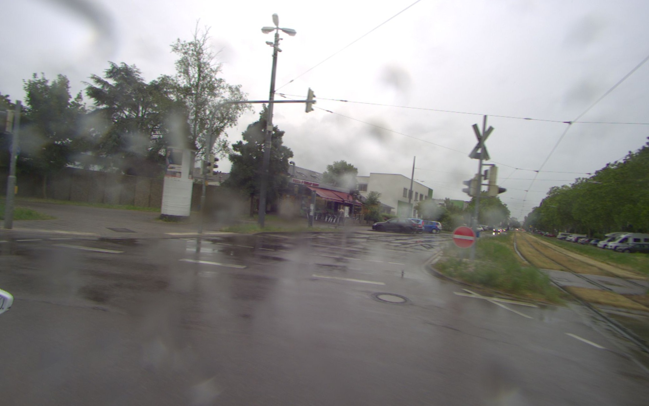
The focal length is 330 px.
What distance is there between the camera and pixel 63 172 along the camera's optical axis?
24.1 m

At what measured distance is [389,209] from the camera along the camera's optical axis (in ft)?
202

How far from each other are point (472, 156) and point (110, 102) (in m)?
50.8

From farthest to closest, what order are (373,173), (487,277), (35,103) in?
(373,173)
(35,103)
(487,277)

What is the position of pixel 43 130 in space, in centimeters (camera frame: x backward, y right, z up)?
(-2042, -1730, 479)

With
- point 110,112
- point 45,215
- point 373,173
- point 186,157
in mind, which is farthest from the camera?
point 373,173

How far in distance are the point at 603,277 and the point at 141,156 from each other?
182ft

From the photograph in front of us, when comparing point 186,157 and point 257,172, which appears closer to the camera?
point 186,157

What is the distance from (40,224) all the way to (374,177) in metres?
59.7

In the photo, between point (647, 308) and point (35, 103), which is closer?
point (647, 308)

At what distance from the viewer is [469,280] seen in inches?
335

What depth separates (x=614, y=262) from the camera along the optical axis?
67.5 ft

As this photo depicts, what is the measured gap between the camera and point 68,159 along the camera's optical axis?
22.2 metres

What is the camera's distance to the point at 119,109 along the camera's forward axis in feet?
157

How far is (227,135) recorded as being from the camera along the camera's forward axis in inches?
1030

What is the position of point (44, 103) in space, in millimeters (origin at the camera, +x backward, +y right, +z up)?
(-20373, -17178, 6364)

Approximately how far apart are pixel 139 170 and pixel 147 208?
21.7m

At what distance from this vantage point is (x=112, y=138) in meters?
43.3

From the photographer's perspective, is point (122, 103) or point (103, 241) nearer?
point (103, 241)

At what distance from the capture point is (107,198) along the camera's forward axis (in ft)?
83.0

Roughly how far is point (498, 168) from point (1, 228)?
50.4 ft

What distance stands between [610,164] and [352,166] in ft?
168

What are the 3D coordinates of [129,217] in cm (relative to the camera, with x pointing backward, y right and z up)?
(-1727, -1017, -26)
